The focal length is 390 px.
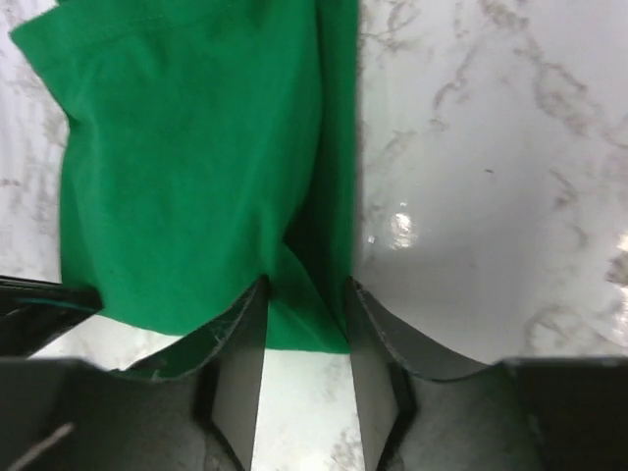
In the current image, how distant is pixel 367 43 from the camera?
0.14 m

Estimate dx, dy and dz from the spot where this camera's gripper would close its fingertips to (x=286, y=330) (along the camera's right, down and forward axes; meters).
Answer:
(-0.009, 0.018, 0.008)

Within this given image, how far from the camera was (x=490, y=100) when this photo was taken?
0.393 ft

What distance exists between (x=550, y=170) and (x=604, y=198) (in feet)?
0.05

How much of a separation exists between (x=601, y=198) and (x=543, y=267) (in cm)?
2.5

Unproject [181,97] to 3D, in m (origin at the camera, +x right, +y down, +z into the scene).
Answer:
(-0.056, -0.059, 0.162)

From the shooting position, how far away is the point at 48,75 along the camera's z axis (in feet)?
0.63

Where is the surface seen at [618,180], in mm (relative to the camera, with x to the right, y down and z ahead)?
(85, -16, 105)

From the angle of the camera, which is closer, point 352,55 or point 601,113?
point 601,113

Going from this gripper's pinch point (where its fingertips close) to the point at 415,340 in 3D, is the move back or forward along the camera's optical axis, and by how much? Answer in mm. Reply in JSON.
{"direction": "back", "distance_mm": 61}

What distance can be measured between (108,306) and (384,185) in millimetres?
166

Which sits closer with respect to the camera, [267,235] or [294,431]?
[267,235]

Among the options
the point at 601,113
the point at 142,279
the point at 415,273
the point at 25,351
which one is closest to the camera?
the point at 601,113

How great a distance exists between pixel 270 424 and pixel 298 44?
167 millimetres

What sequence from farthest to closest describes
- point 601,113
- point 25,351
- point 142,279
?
point 25,351 → point 142,279 → point 601,113

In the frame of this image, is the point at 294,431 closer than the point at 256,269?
No

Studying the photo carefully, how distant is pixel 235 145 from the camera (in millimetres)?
153

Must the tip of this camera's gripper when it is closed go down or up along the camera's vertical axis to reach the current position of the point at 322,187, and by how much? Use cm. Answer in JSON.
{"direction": "up", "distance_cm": 3.9}

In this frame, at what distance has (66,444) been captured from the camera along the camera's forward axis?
0.04 metres

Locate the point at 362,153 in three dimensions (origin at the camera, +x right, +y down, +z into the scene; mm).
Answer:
(19, -31, 144)

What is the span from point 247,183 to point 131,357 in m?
0.16

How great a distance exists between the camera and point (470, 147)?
12.4 centimetres

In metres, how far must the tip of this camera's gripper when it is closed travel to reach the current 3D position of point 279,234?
0.03

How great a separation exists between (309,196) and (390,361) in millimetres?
84

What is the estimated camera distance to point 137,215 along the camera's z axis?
174mm

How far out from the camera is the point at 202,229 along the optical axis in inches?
6.40

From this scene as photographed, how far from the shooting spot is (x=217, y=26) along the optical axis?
0.496ft
